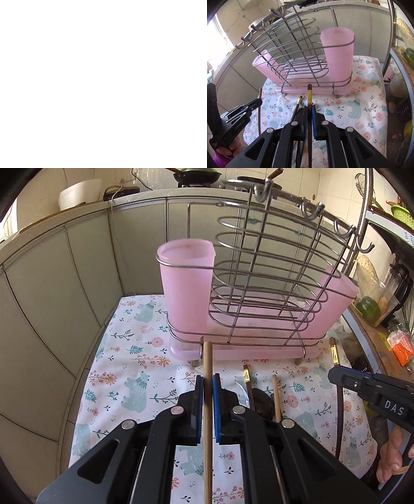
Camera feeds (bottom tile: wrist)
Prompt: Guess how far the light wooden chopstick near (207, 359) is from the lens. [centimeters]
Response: 12.9 cm, roughly.

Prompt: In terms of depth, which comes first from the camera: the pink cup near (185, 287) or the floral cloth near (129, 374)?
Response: That would be the pink cup.

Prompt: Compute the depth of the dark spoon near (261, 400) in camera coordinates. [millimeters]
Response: It's 206 mm away.

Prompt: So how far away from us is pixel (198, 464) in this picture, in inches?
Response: I'd say 5.8 in.

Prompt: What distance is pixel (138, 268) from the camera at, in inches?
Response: Maybe 35.7 in.

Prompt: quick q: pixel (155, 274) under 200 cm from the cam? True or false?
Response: True.

